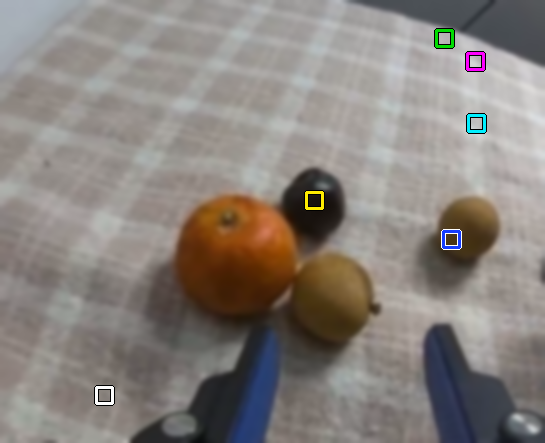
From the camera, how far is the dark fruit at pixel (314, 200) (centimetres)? 16.8 cm.
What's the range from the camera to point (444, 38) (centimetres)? 29.4 cm.
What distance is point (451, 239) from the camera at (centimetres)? 17.2 cm.
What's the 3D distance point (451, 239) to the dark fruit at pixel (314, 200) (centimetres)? 5.7 cm.
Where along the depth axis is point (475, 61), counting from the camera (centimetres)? 28.1 cm.
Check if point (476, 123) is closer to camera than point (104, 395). No.
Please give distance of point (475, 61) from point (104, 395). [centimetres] 29.2 cm.
